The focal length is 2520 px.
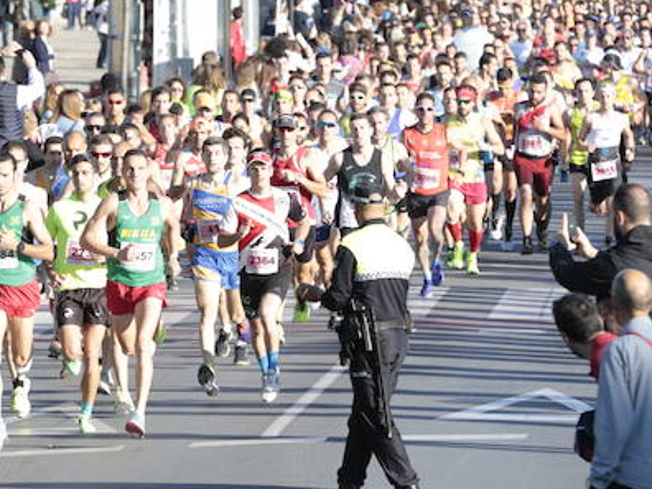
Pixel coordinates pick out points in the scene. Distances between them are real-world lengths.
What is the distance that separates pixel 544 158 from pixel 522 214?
61 cm

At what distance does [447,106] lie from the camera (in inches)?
1019

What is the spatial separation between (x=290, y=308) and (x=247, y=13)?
97.4ft

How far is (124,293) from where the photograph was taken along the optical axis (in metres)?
15.0

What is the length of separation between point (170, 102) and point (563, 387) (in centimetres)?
835

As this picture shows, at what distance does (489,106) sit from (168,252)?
11.6m

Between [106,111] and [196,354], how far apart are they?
514 centimetres

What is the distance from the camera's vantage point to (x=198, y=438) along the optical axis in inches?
574

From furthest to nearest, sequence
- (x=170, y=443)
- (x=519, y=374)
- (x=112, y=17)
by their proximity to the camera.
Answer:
(x=112, y=17), (x=519, y=374), (x=170, y=443)

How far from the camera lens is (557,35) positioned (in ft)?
130

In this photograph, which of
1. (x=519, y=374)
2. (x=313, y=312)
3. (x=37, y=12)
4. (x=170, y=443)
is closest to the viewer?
(x=170, y=443)

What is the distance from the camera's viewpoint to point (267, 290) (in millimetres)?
16406

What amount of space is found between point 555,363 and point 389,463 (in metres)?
6.10

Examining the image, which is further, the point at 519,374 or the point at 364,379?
the point at 519,374

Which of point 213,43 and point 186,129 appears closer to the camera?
point 186,129

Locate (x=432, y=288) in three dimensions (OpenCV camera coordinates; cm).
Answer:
(92, 39, 2201)

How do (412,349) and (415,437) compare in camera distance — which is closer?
(415,437)

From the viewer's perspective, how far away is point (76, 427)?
15.1 meters

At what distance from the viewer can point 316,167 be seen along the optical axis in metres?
19.4

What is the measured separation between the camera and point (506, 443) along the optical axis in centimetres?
1432

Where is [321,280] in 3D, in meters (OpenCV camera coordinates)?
(-0.03, 0.29, 20.53)

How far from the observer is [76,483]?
13.1 m

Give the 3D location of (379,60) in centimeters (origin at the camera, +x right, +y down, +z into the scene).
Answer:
(70, -240, 3295)
